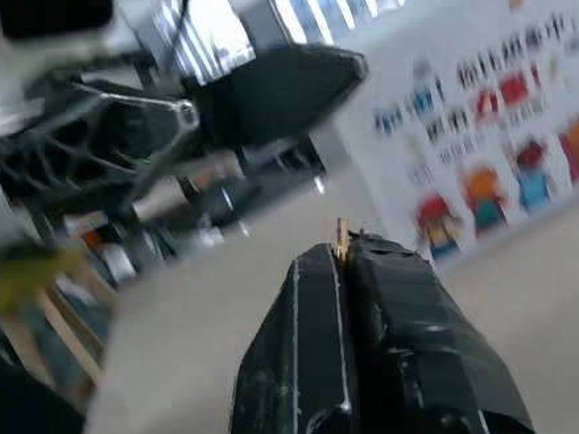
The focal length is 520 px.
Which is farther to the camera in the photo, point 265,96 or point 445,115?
point 445,115

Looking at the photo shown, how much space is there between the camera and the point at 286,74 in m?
0.149

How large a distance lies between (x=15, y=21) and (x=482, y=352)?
16.7 cm

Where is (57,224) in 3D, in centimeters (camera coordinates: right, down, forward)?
(-7.5, 0.3, 16.8)

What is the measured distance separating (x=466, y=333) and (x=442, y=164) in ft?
0.827

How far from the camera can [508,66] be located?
0.985 ft

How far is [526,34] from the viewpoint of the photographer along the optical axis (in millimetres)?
299

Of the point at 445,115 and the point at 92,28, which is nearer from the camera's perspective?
the point at 92,28

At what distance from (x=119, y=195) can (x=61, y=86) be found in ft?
0.138

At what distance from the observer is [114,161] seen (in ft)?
0.466

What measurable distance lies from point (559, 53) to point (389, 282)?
0.295 metres

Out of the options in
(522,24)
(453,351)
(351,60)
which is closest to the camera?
(453,351)

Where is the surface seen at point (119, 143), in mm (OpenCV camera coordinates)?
(-45, -19, 137)

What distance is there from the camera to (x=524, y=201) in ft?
1.061

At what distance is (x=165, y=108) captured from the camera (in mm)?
128

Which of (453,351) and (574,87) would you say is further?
(574,87)

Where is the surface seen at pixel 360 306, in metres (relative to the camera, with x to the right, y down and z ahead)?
(0.010, 0.013, 0.073)

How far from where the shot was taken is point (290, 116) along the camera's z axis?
0.153m

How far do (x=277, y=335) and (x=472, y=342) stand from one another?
0.025m

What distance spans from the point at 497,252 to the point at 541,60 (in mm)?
117

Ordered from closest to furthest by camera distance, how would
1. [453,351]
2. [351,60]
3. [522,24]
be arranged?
[453,351]
[351,60]
[522,24]

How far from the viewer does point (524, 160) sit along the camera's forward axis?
1.038 feet

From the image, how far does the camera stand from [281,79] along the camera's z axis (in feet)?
0.493
